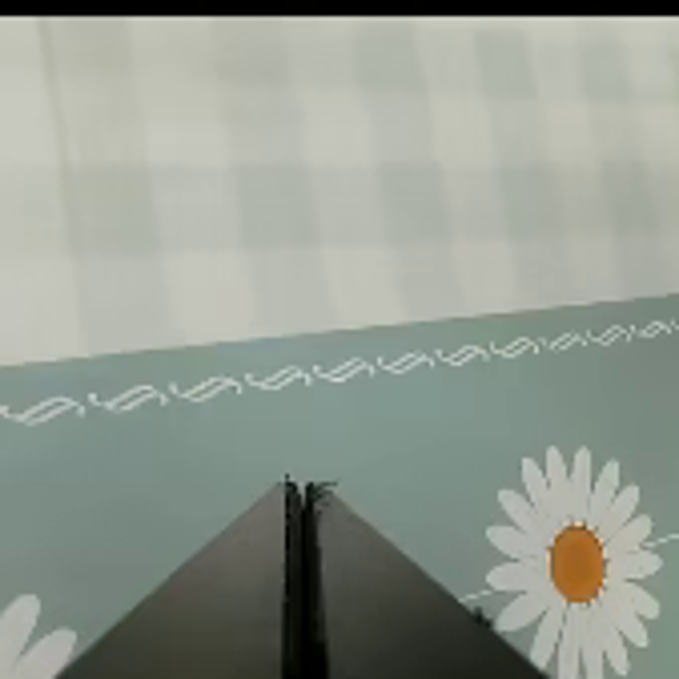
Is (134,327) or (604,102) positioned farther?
(604,102)

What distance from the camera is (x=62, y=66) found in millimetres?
392

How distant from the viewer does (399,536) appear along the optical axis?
1.426ft

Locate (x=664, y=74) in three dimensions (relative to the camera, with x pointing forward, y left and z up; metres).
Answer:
(0.590, -0.195, 0.159)

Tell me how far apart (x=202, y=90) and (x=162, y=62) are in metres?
0.021

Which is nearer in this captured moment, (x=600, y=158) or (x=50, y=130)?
(x=50, y=130)

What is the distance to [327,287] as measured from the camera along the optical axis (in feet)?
1.443

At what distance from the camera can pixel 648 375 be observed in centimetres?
53.8

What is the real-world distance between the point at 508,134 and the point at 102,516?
0.291 m

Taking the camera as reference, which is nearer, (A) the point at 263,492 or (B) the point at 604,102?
(A) the point at 263,492

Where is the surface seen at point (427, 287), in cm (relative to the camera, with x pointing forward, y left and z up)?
(46.9, -4.3, 2.5)

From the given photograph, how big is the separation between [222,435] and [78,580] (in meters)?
0.082

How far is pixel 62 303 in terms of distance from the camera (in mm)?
376

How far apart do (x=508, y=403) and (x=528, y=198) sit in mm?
112

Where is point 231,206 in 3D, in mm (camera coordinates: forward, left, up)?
(421, 47, 58)

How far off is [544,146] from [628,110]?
0.247 feet

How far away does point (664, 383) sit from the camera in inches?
21.38

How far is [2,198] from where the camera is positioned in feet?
1.214

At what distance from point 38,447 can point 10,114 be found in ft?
0.430

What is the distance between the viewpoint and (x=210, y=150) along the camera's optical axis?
16.58 inches

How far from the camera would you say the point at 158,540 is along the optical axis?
0.378 meters
